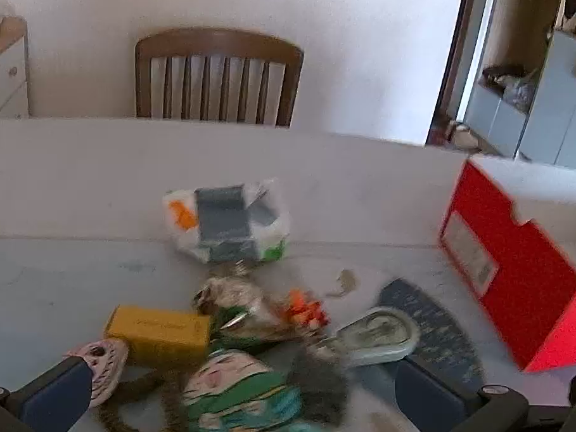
Question: Can you estimate how wide the yellow carton seen at (160, 338) actually is? Use centimetres. Round it.
Answer: roughly 4 centimetres

Question: how long the yellow carton seen at (160, 338) in real life
Use centimetres. Round it.
Answer: That's around 7 centimetres.

Question: What's the depth of the yellow carton seen at (160, 338) in this frame? Use centimetres. Round it.
Answer: Roughly 32 centimetres.

